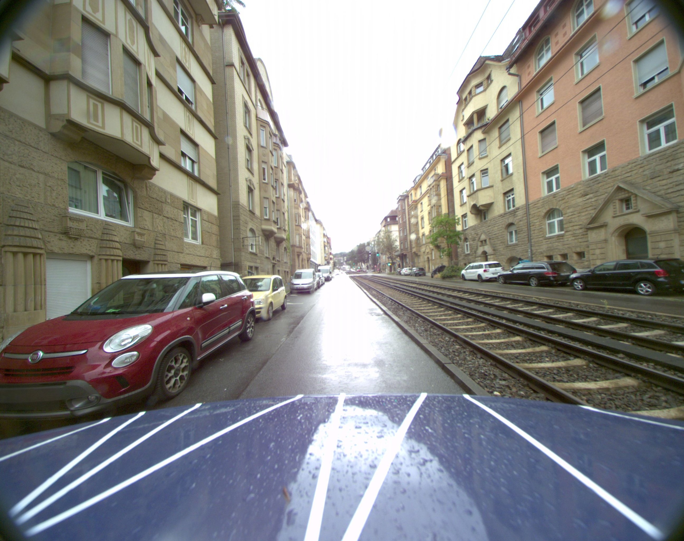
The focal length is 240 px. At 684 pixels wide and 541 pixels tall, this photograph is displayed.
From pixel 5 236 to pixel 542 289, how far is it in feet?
66.7

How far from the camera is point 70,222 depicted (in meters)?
5.97

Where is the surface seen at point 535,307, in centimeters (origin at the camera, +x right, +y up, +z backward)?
(692, -123, -865)

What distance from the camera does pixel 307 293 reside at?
60.7 ft

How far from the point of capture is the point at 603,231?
47.9 ft

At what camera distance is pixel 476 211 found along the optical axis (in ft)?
90.7

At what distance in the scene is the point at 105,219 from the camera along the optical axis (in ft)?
24.0

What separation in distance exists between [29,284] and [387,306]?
10.5 m

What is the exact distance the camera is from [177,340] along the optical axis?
3.19 m

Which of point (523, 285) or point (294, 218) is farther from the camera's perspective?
point (294, 218)

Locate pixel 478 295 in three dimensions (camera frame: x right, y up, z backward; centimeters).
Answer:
(690, -115, -1224)

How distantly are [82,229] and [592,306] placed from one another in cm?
1569

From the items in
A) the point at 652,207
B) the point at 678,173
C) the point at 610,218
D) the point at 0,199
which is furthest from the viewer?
the point at 610,218

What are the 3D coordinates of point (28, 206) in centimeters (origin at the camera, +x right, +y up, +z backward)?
(-691, 146, -527)

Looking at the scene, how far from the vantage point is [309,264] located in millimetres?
49714

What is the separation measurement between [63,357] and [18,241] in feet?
16.1

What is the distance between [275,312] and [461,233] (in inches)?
996

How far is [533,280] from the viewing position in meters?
14.5

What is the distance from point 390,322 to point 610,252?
16352 millimetres

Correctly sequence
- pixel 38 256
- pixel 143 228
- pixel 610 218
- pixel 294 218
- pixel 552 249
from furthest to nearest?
pixel 294 218 → pixel 552 249 → pixel 610 218 → pixel 143 228 → pixel 38 256

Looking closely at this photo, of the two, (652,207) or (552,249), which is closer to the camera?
(652,207)

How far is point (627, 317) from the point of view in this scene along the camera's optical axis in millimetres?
6368
